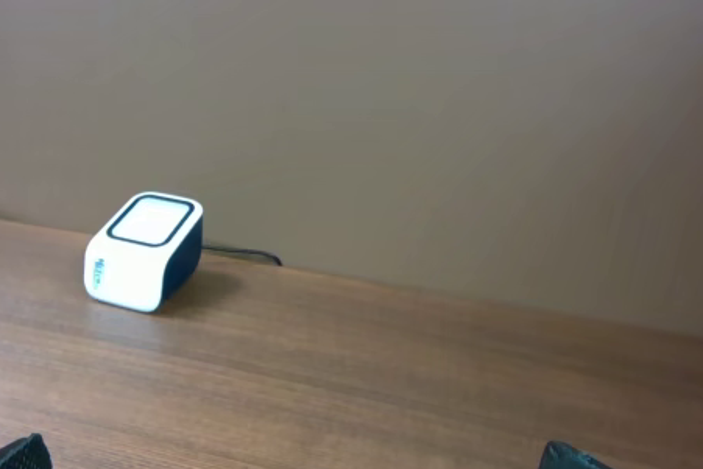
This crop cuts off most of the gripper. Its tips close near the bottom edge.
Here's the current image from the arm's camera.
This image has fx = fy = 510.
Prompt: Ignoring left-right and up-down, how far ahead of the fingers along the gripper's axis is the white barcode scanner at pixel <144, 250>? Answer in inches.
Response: 15.3 in

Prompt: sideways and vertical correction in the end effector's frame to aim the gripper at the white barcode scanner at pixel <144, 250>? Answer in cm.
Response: Left by 14.9 cm; down by 10.9 cm

